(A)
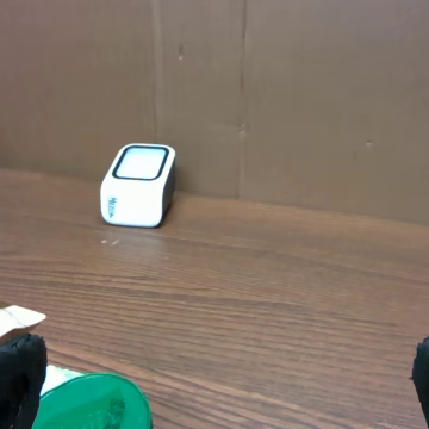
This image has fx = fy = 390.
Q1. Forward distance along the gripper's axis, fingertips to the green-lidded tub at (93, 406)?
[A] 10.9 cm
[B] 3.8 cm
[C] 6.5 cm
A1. [C]

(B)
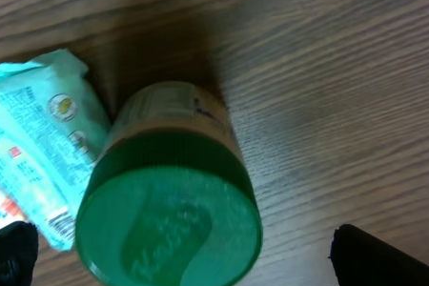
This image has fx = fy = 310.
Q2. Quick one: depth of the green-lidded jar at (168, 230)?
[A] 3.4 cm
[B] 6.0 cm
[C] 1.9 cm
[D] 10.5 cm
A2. [D]

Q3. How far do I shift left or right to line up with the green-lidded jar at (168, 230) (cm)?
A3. left by 0.6 cm

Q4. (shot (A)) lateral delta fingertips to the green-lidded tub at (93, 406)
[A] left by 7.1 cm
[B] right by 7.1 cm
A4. [A]

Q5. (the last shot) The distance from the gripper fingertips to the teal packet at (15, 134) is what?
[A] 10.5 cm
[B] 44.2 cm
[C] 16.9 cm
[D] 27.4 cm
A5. [A]

